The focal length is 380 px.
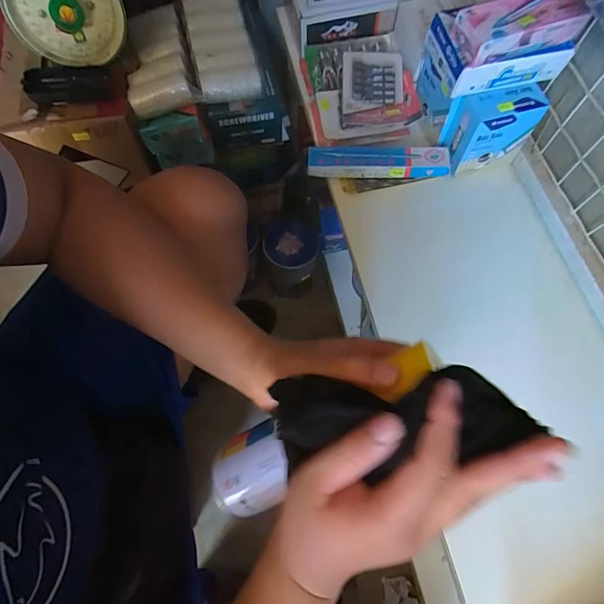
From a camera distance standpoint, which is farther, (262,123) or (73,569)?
(262,123)

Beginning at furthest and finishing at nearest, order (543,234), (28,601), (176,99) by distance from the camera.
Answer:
(176,99) > (543,234) > (28,601)

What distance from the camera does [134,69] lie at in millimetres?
585

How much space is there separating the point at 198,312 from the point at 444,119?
0.456m

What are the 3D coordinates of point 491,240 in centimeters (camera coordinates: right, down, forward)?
(27.2, -8.8, 54.8)

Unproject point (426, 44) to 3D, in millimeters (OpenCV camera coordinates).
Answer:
(176, -363, 540)

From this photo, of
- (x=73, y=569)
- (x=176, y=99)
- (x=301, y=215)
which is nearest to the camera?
(x=73, y=569)

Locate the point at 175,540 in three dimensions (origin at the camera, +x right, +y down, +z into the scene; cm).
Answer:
(-12.4, 23.5, 37.7)

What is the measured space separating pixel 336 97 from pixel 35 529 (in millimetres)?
632

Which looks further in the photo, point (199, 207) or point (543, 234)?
point (543, 234)

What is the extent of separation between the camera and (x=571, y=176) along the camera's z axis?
0.525 m

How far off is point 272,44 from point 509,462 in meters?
0.906

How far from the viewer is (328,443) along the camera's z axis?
23.8cm

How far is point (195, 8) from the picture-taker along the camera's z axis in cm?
66.0

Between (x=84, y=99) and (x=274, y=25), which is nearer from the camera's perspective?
(x=84, y=99)

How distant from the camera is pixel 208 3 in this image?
65.1 centimetres

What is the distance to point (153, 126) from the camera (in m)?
0.603

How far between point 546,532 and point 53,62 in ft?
2.936

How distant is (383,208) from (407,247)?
0.069 metres

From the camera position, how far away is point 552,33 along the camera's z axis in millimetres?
449

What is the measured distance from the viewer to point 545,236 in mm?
527

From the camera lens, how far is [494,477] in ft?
0.671

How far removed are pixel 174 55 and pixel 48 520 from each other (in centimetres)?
63.7
